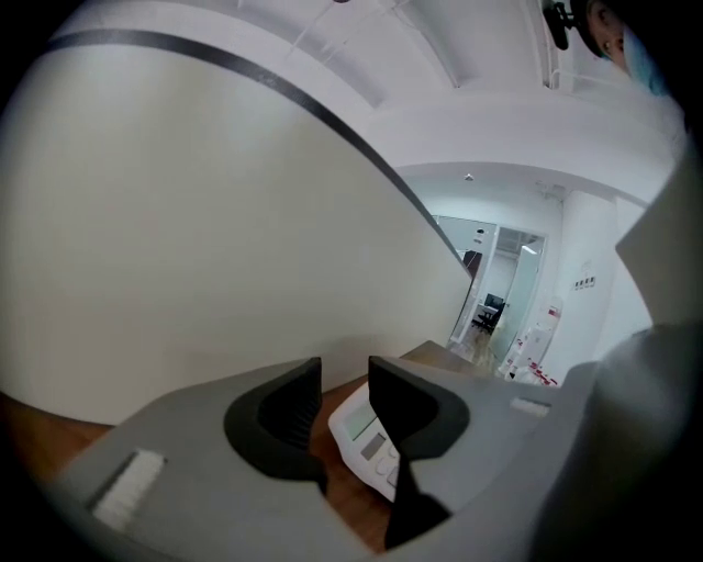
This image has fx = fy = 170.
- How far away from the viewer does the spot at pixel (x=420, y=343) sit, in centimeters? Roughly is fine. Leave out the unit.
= 39
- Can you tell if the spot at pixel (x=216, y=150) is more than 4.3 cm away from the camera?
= Yes
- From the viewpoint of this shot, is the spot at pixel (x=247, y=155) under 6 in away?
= Yes
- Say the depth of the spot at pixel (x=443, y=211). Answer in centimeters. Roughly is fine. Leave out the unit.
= 323
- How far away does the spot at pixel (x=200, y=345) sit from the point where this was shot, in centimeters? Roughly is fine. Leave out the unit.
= 8
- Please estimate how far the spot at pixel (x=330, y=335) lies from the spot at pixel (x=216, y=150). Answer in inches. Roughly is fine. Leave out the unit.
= 7
